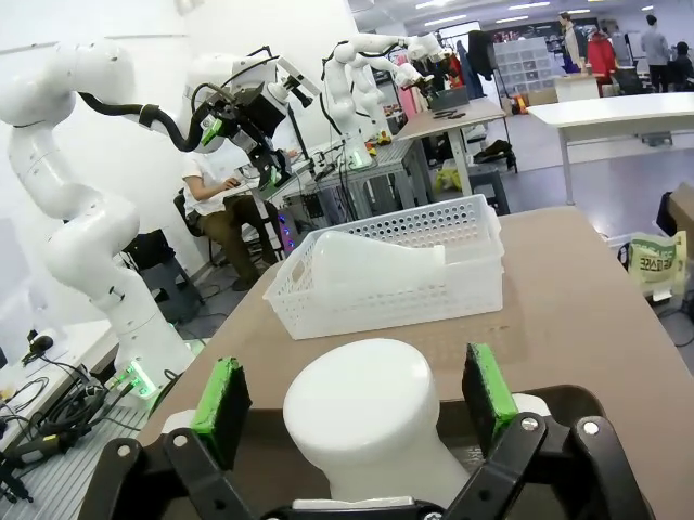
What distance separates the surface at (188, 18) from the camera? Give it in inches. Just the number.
135.6

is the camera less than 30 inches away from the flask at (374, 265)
Yes

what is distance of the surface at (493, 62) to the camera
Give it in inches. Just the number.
133.3

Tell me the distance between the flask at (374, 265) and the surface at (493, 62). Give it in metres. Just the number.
3.850

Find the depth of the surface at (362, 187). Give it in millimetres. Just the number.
2158

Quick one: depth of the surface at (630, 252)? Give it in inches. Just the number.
51.8

